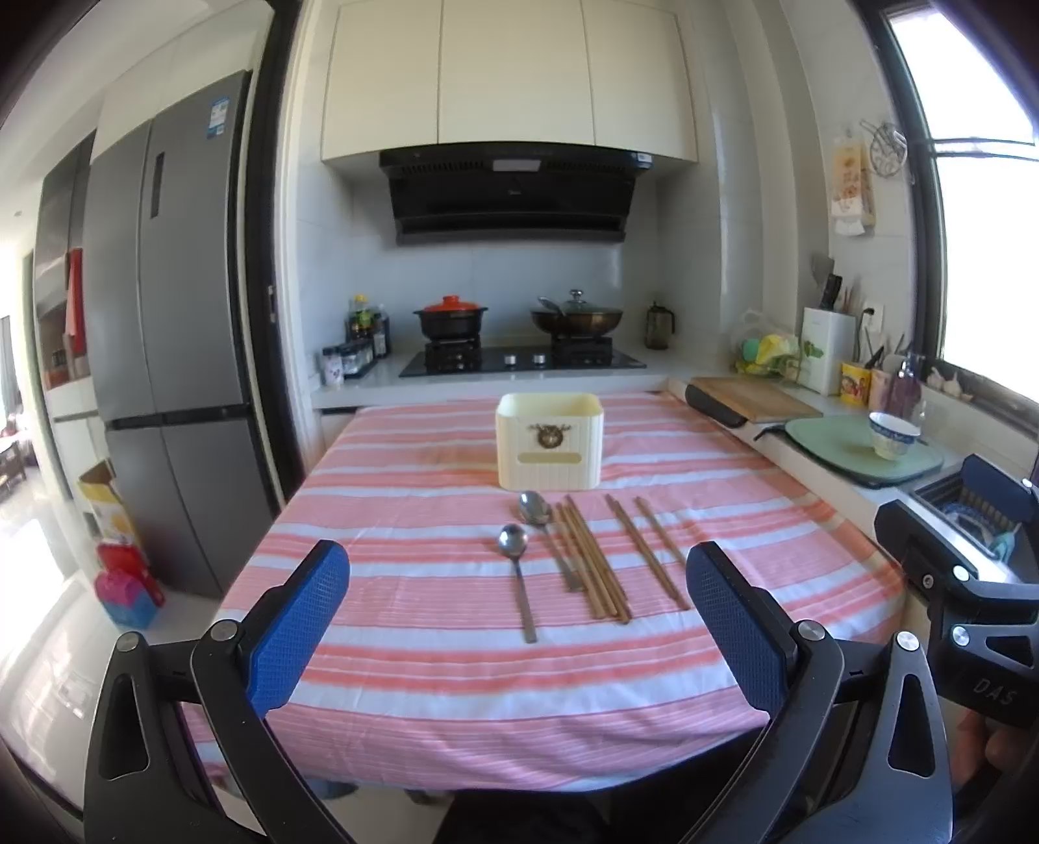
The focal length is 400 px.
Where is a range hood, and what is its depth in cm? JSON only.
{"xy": [449, 191], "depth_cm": 121.7}
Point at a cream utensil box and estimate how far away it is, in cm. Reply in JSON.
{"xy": [550, 435], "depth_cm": 58.8}
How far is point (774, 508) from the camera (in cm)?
52.9
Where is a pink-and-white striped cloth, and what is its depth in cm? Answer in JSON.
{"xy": [423, 687], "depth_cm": 29.0}
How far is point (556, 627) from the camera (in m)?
0.361
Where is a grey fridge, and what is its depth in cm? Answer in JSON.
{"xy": [196, 482], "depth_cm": 101.1}
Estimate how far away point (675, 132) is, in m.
1.018
